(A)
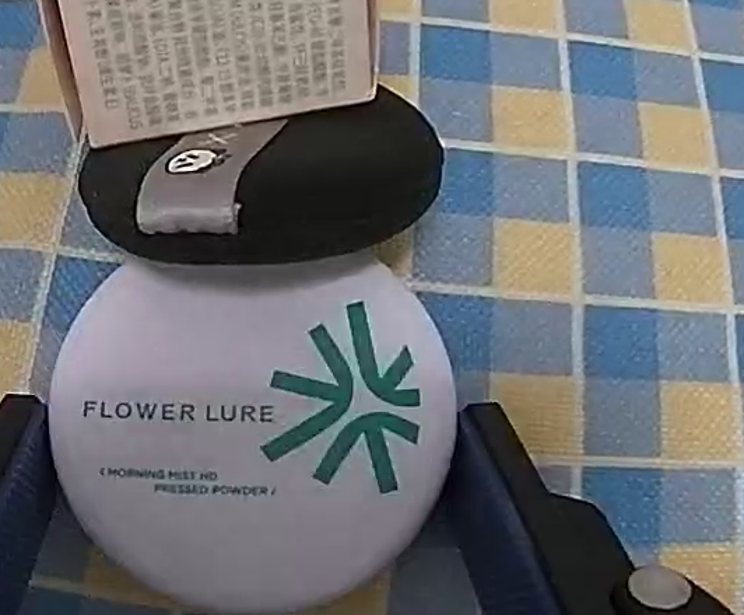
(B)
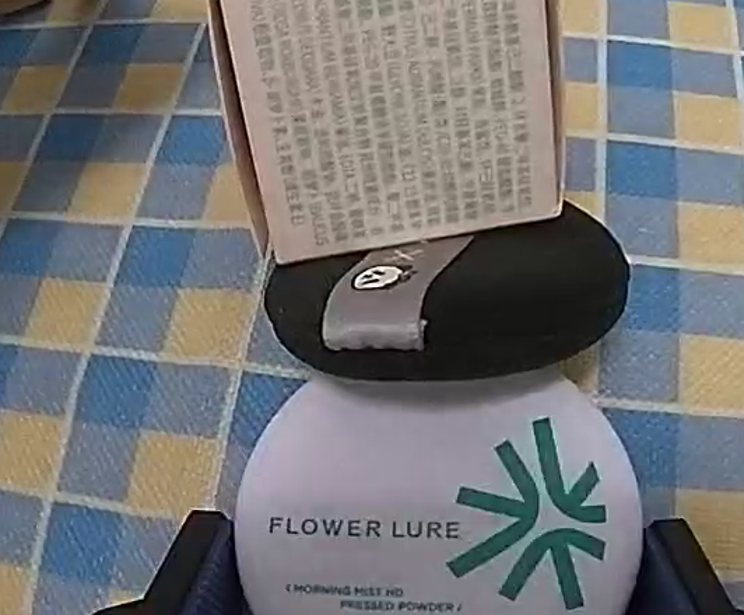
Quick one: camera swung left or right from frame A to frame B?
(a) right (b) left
b

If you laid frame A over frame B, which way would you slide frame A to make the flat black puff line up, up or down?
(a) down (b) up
a

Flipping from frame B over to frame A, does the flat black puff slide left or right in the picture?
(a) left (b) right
a

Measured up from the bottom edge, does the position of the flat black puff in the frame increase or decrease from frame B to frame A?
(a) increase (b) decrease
a

